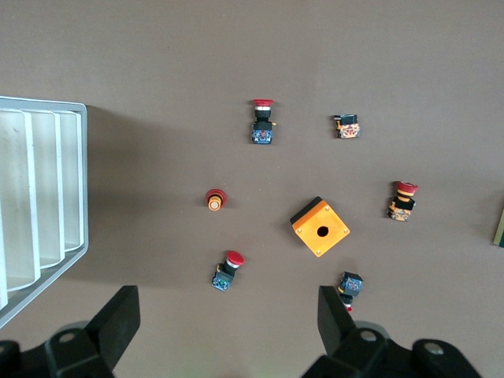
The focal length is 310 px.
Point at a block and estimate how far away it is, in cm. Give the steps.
Location: (317, 224)
Opposite edges: (303, 208), (334, 245)
Apparent size = sqrt((334 - 303)^2 + (245 - 208)^2) = 48 px
Actual size ≈ 9.1 cm
Distance = focal length * actual size / apparent size = 310 * 9.1 / 48 = 58.8 cm
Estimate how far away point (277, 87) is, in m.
0.554
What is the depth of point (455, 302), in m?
0.689
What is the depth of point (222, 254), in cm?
62.8
